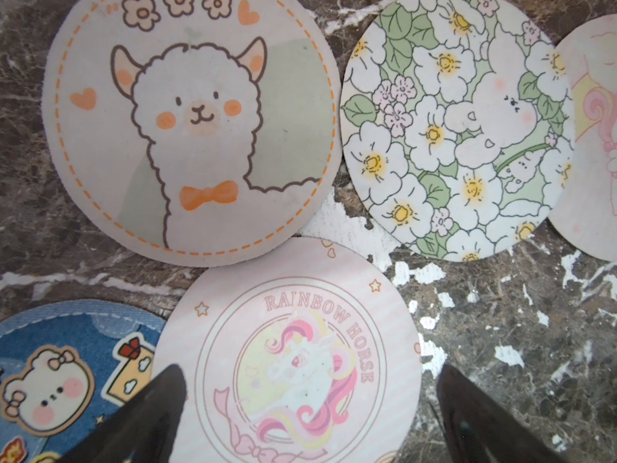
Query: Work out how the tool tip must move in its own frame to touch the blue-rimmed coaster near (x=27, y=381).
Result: left by 16.8 centimeters / down by 5.5 centimeters / forward by 3.6 centimeters
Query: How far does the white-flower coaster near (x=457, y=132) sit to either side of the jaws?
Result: right by 10.4 centimeters
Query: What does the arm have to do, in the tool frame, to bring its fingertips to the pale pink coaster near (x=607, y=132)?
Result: right by 23.1 centimeters / up by 6.1 centimeters / forward by 15.0 centimeters
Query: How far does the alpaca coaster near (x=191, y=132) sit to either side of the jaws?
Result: left by 7.4 centimeters
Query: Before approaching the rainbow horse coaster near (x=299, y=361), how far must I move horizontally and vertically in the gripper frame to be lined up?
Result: left by 0.9 centimeters / down by 6.4 centimeters
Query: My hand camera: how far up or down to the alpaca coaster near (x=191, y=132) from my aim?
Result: up by 6.6 centimeters
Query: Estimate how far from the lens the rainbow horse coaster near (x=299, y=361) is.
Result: 17.4 centimeters
